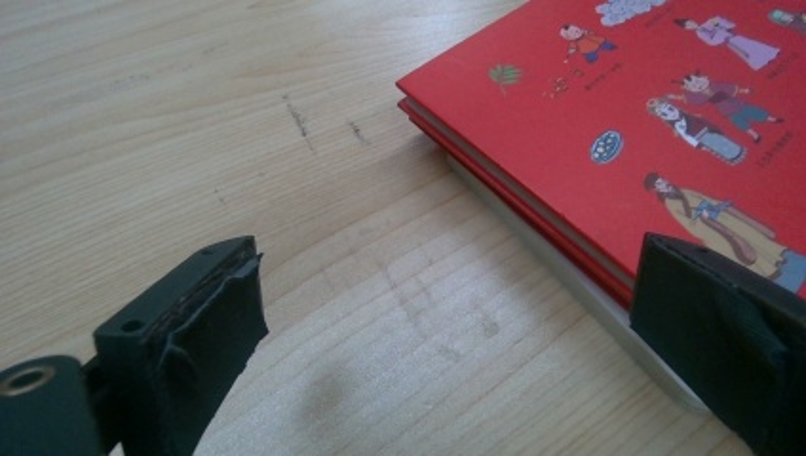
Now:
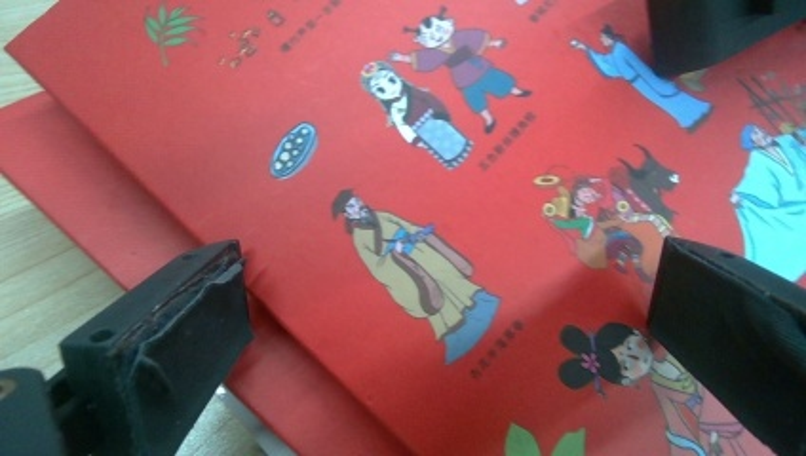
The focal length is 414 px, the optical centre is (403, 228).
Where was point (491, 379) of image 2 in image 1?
out of view
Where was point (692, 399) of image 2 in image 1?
out of view
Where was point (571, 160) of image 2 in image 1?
out of view
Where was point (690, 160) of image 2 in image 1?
out of view
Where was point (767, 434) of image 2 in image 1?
on the gripper
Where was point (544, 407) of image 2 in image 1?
out of view
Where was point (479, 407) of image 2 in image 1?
out of view
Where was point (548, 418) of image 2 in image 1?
out of view
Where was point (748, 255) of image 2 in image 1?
out of view
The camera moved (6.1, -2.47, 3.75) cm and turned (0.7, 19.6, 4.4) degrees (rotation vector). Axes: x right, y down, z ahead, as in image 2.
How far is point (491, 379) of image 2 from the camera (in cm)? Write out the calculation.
Match in image 1: out of view, so can't triangulate
Depth ≈ 8.7 cm
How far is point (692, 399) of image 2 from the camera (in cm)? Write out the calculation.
Match in image 1: out of view, so can't triangulate
Depth ≈ 8.6 cm
